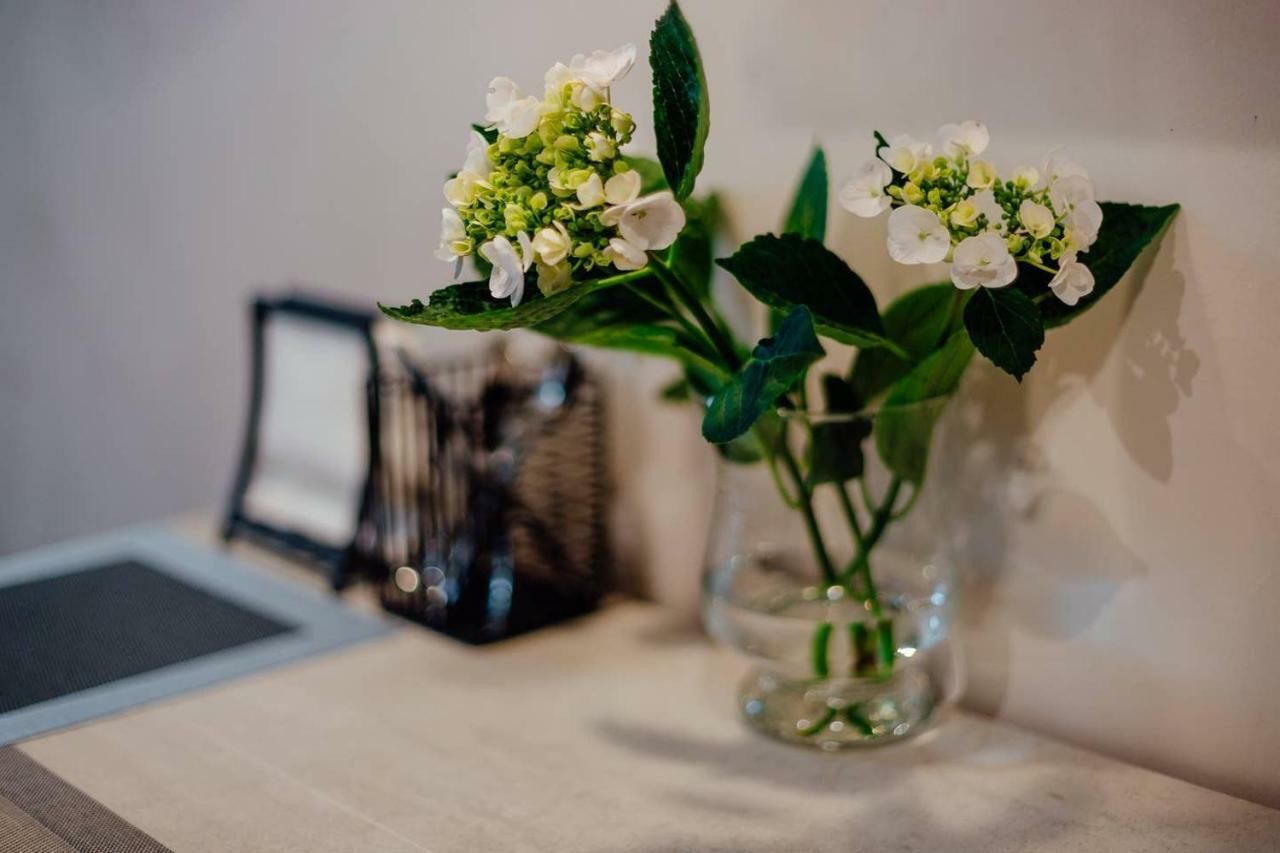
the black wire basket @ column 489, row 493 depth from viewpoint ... 122 cm
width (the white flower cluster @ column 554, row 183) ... 10 cm
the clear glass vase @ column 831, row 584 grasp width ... 12 cm
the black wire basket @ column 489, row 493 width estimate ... 13 cm
